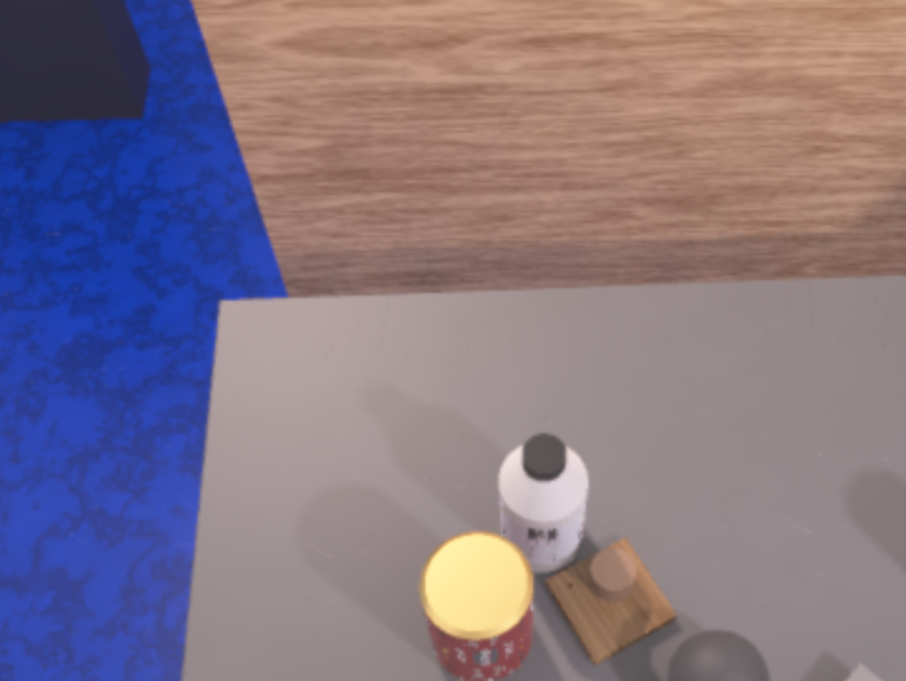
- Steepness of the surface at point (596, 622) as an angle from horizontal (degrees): 0
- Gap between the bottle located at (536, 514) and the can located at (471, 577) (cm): 2.3
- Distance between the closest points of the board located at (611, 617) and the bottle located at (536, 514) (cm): 0.6
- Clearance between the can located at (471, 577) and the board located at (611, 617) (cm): 2.3
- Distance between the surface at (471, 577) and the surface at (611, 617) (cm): 14.0
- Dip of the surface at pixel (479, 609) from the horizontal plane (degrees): 0
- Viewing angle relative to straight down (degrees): 33
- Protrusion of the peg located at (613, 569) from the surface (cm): 2.4
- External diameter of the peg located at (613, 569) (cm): 3.3
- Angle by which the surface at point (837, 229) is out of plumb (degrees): 0
